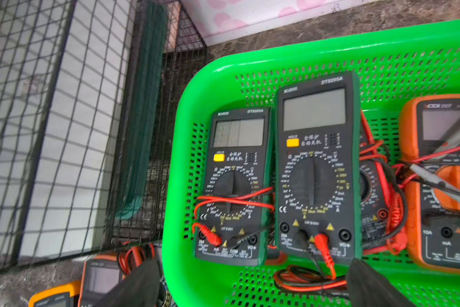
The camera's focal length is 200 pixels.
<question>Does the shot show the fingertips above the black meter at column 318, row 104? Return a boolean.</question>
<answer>False.</answer>
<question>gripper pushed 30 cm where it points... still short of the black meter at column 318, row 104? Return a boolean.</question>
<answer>False</answer>
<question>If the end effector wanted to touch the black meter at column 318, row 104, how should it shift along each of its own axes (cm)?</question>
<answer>6.7 cm right; 4.2 cm up; 14.4 cm forward.</answer>
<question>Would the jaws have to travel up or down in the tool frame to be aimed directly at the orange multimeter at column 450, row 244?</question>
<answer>Down.</answer>
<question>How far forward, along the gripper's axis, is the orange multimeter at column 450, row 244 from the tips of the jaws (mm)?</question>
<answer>82 mm.</answer>
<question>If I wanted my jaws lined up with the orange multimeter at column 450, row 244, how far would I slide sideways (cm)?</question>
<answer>19.7 cm right.</answer>
